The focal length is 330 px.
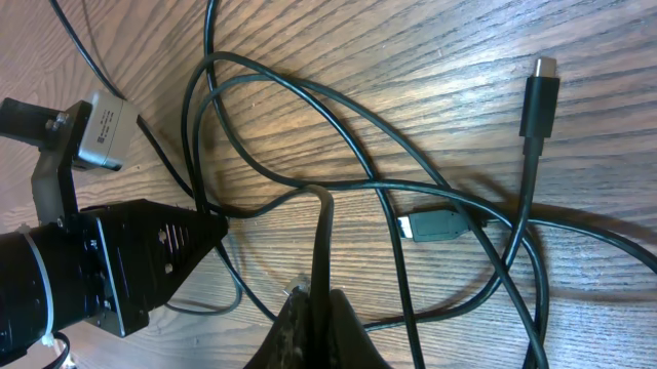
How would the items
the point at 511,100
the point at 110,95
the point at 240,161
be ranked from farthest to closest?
the point at 240,161, the point at 110,95, the point at 511,100

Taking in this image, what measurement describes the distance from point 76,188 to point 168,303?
0.636ft

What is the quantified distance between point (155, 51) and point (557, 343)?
310 mm

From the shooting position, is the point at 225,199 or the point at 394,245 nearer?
the point at 394,245

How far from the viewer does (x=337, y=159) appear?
191mm

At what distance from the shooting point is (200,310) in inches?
13.45

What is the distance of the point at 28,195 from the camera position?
543 millimetres

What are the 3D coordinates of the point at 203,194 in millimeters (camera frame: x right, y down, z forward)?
(-98, 9, 267)

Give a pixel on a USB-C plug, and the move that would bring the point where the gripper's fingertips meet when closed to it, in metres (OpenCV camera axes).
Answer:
(539,97), offset (0.082, -0.067, 0.032)

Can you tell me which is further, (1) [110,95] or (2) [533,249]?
(1) [110,95]

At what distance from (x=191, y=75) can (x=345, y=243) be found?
0.523 feet

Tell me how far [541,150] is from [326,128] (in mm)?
104

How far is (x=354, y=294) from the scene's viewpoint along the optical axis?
21.8 cm

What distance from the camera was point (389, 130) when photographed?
0.546ft

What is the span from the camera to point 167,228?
20.1 cm

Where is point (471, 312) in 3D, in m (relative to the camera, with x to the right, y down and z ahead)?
(0.078, 0.069, 0.176)

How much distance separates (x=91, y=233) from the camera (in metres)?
0.169

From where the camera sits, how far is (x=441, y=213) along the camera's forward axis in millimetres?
165
